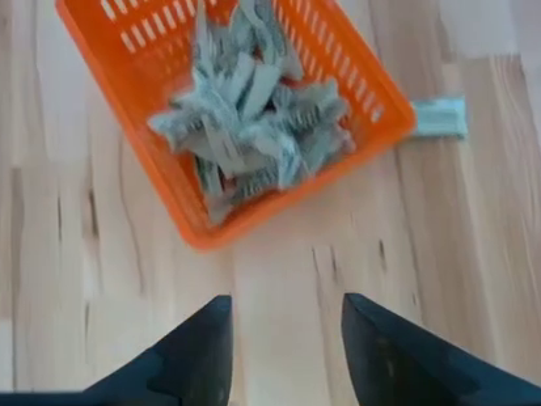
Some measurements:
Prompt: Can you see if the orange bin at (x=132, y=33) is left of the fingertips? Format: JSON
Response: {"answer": true}

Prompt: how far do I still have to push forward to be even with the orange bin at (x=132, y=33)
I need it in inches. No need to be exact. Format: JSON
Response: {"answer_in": 7}

